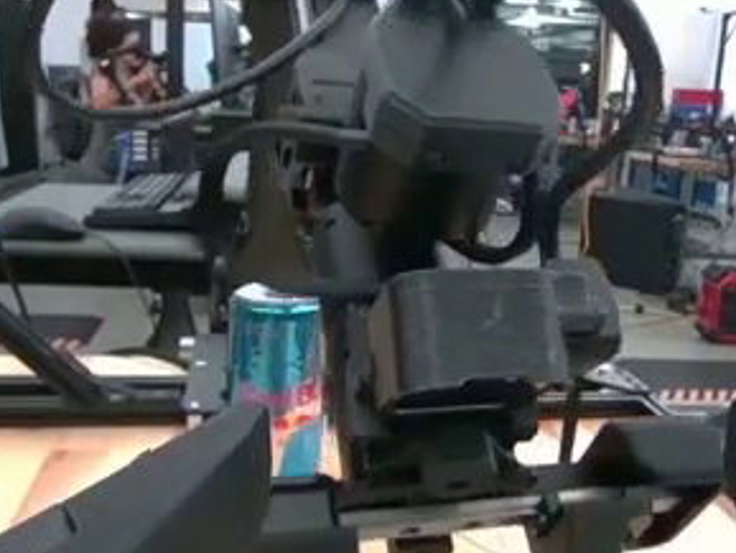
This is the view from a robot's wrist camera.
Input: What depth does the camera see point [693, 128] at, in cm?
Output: Roughly 491.6 centimeters from the viewpoint.
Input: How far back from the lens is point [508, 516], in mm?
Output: Somewhere near 264 millimeters.
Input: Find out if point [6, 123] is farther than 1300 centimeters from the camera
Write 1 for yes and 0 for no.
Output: 0
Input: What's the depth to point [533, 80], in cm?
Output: It's 26.4 centimeters away.
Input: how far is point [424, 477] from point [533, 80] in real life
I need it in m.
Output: Close to 0.130 meters.
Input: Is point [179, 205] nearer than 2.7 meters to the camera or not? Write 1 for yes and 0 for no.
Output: 1
